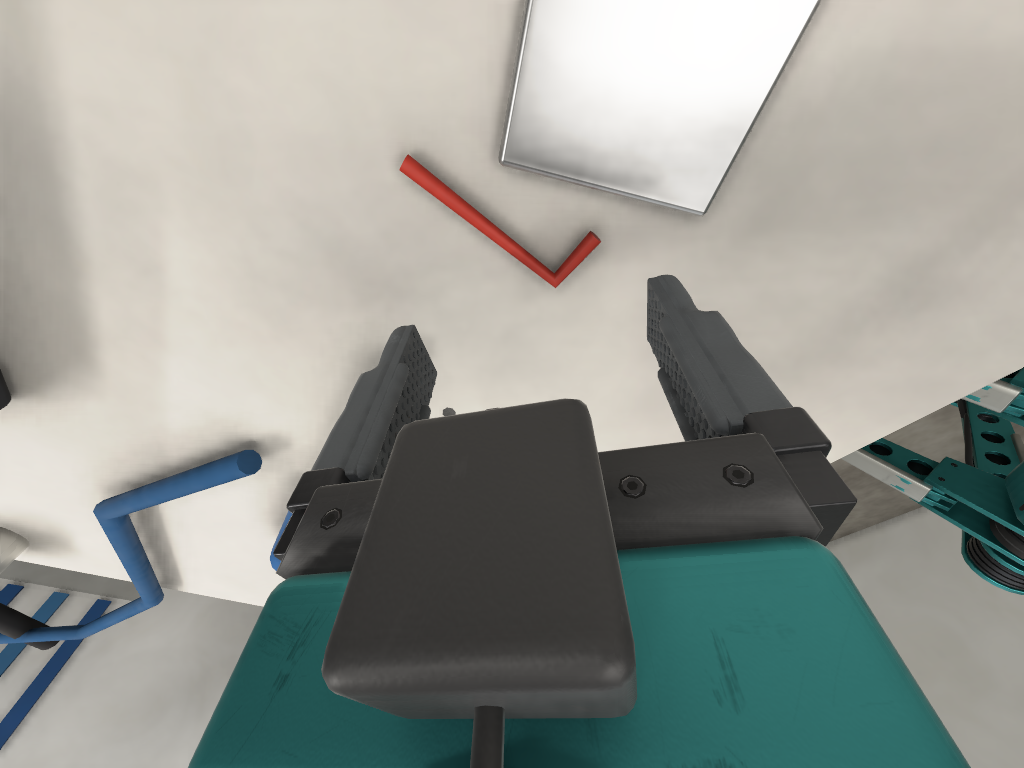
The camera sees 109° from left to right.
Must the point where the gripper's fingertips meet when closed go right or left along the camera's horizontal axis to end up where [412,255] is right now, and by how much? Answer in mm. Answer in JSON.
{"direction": "left", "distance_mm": 61}

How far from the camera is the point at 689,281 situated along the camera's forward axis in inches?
7.93

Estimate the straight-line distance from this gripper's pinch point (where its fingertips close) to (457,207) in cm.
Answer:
7.0

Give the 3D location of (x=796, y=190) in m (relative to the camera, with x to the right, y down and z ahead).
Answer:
(0.132, -0.090, 0.171)

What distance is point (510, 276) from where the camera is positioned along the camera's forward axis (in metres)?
0.201

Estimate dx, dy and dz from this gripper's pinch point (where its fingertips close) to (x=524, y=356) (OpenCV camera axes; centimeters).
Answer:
(0.0, 0.5, 8.1)

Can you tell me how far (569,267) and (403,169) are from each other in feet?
0.292

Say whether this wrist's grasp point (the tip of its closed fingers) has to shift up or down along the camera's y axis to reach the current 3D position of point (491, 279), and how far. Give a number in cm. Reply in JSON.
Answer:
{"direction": "up", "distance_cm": 3.5}

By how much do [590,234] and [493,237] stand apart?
1.87 inches

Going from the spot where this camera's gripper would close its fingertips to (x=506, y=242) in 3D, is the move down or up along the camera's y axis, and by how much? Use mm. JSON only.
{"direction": "up", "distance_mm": 47}

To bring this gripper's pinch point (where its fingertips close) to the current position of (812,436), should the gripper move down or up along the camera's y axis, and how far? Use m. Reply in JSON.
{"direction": "down", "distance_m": 0.033}

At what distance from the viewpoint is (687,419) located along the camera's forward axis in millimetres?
114

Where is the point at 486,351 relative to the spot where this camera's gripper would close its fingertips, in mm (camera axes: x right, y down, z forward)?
(-25, 2, 79)

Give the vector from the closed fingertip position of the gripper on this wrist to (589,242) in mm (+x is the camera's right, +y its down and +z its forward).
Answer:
(30, -47, 25)

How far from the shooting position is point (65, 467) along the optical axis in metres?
0.328

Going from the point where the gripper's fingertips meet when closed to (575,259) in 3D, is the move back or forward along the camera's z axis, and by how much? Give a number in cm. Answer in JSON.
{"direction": "forward", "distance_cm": 3.0}

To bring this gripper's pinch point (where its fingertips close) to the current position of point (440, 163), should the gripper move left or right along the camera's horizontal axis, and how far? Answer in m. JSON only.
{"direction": "left", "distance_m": 0.041}

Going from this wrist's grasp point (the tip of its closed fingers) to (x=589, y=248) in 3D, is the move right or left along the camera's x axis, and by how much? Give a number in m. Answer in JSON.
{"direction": "right", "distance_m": 0.030}

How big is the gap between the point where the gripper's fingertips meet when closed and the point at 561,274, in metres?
0.053
